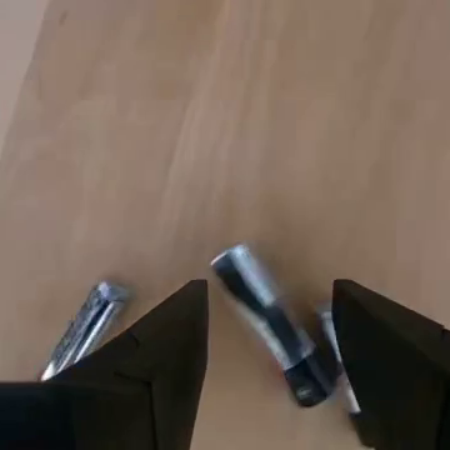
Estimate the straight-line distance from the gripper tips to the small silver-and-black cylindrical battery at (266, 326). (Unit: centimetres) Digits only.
0.8
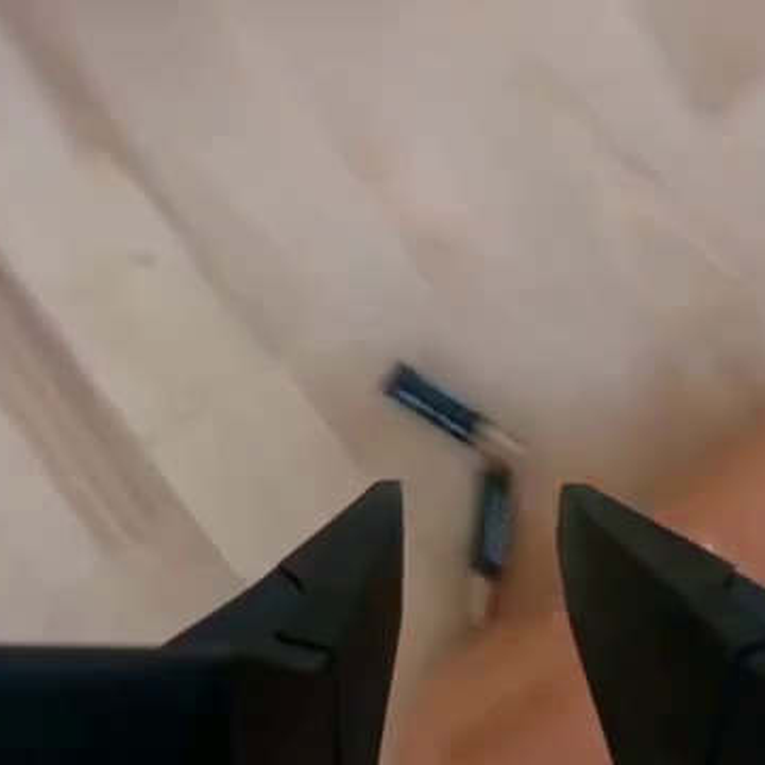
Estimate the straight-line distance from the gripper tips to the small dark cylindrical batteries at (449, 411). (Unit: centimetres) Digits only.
8.8
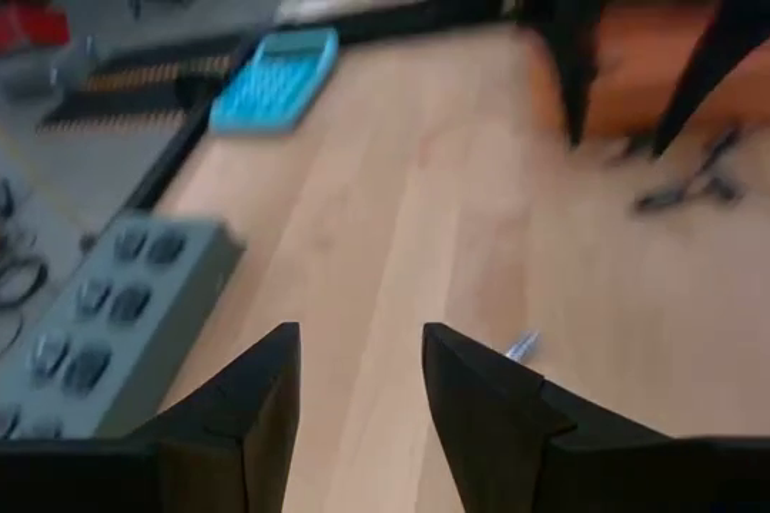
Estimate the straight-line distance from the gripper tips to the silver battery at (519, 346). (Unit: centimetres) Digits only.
18.0
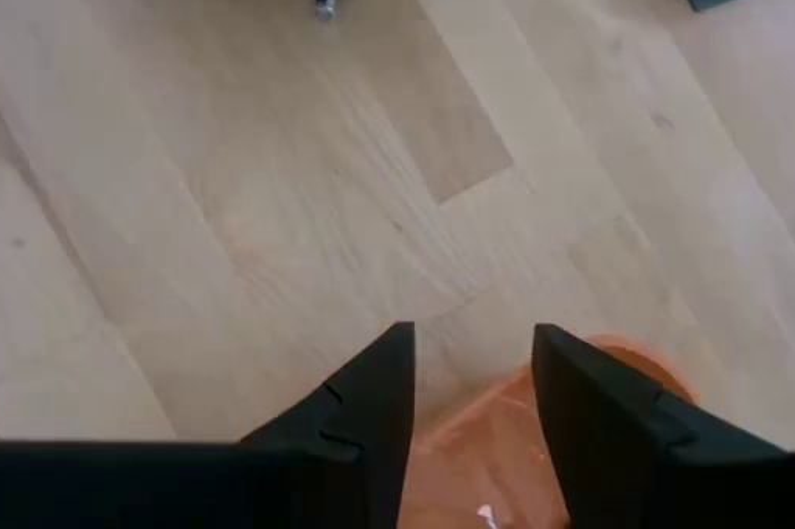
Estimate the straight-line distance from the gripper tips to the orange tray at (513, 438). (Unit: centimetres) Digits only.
13.4
